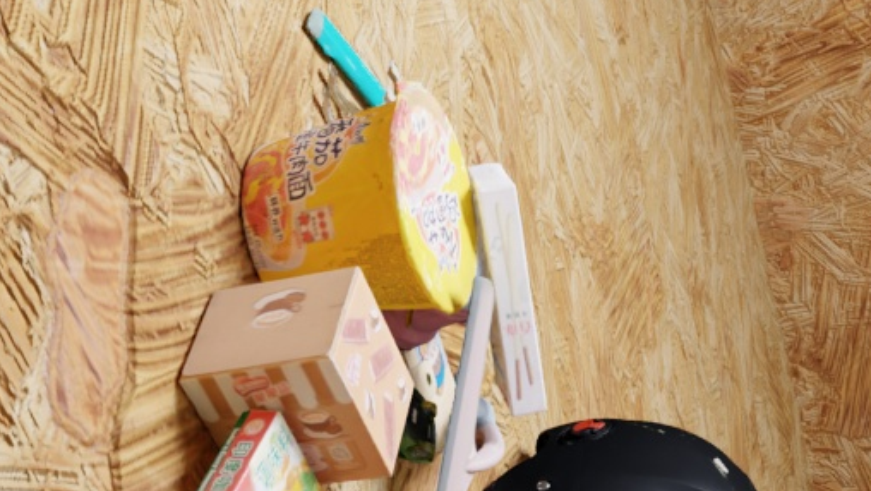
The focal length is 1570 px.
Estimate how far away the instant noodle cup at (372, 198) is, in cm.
97.6
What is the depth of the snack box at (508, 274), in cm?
105.9
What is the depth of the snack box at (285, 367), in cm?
88.7
